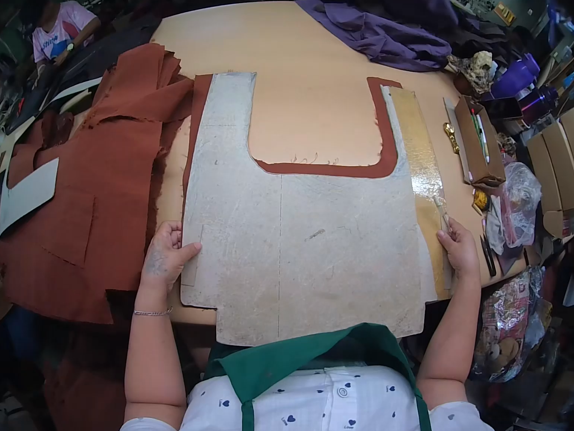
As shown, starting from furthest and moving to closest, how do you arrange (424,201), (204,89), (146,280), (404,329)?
(204,89), (424,201), (404,329), (146,280)

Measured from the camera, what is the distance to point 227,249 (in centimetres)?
33.8

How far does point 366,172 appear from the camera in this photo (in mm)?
385

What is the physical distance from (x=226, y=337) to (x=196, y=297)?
77 millimetres

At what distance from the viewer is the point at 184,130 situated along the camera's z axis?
0.392m

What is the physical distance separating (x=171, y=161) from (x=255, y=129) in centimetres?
16.6

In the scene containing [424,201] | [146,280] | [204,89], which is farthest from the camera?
[204,89]

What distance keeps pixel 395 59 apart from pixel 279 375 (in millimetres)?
660

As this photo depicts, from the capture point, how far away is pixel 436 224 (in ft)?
1.158

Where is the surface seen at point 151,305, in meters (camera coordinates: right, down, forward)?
(-0.171, 0.114, 0.238)

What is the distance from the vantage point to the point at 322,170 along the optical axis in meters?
0.382

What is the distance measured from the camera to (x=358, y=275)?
340mm

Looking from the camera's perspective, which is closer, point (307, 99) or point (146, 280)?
point (146, 280)

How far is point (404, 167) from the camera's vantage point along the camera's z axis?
387 mm

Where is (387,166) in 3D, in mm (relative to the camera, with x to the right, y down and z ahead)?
(185, -90, 389)

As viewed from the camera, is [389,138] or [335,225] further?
[389,138]

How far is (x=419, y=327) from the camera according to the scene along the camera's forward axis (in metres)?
0.316

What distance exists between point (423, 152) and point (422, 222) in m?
0.149

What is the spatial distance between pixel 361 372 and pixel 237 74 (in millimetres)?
561

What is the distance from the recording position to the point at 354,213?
0.364 metres

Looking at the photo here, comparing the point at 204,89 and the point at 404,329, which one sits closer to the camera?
the point at 404,329

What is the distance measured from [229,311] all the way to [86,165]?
12.35 inches

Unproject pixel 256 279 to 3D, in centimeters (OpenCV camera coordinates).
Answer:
(-4.5, 9.6, 33.2)
